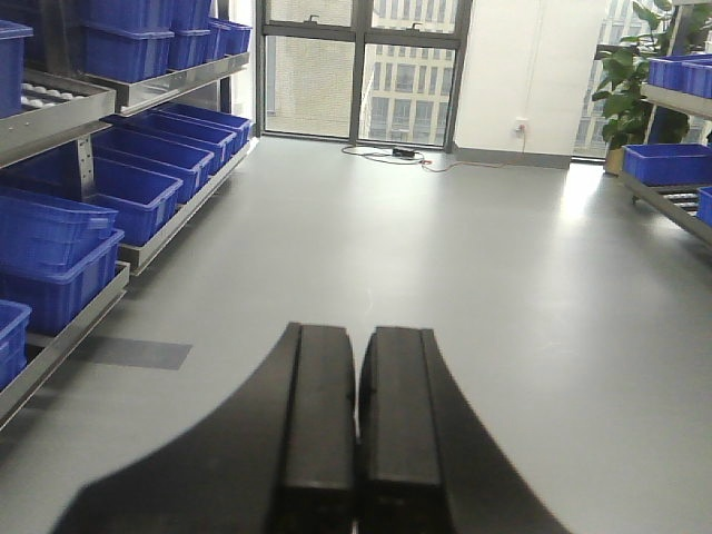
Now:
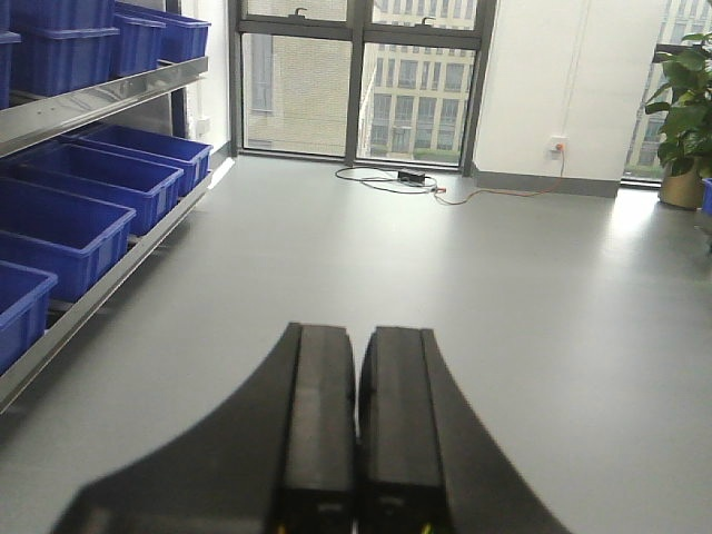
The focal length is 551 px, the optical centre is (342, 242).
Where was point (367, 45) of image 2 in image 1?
[367, 45]
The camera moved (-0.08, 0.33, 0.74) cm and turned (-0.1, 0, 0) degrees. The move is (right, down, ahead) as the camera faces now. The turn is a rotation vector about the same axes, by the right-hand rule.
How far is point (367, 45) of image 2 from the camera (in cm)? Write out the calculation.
Match in image 1: (367, 45)
Lens distortion: small
Without the rotation = (367, 45) rotated by (0.1, 0, 0) degrees = (367, 44)
Disparity in y = 44 - 45 = -1 px, too small to triangulate
Depth: about 327.3 cm
